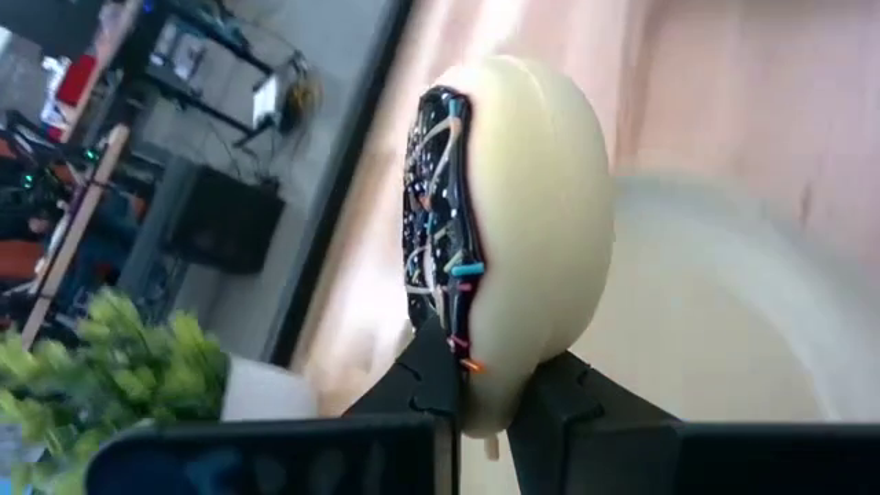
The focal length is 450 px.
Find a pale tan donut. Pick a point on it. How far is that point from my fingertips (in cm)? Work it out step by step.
Where the fingertips would meet: at (485, 329), depth ≈ 11.0 cm
Pale tan donut: at (539, 180), depth ≈ 7.2 cm
Forward = object depth − fingertip depth = 7.2 − 11.0 = -3.8 cm
Right of the fingertips ≈ 0.5 cm
Down from the fingertips ≈ -3.0 cm
Straight-line distance = √(forward² + right² + down²) = √((-3.8)² + 0.5² + (-3.0)²) = 4.9 cm
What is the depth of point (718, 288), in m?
0.166
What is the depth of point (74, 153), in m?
2.525
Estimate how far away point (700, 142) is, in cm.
19.2
